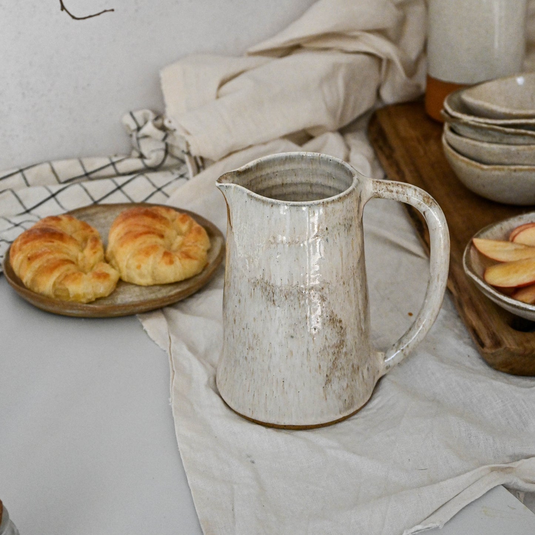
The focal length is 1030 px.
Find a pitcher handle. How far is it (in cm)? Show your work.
Position in the image: (434, 260)
Edge pixels: (403, 358), (416, 187)
Size in the image = sqrt((416 - 403)**2 + (358 - 187)**2) = 171 px
Physical size ~ 12.1 cm
Distance = focal length * physical size / size in the image = 1030 * 12.1 / 171 = 72.9 cm
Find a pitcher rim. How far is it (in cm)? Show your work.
Position in the image: (282, 156)
Edge pixels: (218, 177), (367, 177)
Size in the image = 367 - 218 = 149 px
Physical size ~ 10.3 cm
Distance = focal length * physical size / size in the image = 1030 * 10.3 / 149 = 71.2 cm
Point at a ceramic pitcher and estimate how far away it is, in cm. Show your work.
Position in the image: (308, 289)
Edge pixels: (295, 426), (321, 154)
Size in the image = sqrt((321 - 295)**2 + (426 - 154)**2) = 273 px
Physical size ~ 19.0 cm
Distance = focal length * physical size / size in the image = 1030 * 19.0 / 273 = 71.7 cm
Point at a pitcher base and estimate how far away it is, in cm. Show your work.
Position in the image: (299, 427)
Edge pixels: (233, 412), (367, 403)
Size in the image = sqrt((367 - 233)**2 + (412 - 403)**2) = 134 px
Physical size ~ 9.6 cm
Distance = focal length * physical size / size in the image = 1030 * 9.6 / 134 = 73.8 cm
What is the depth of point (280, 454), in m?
0.72
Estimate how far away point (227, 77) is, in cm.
110.8
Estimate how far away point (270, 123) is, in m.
1.08
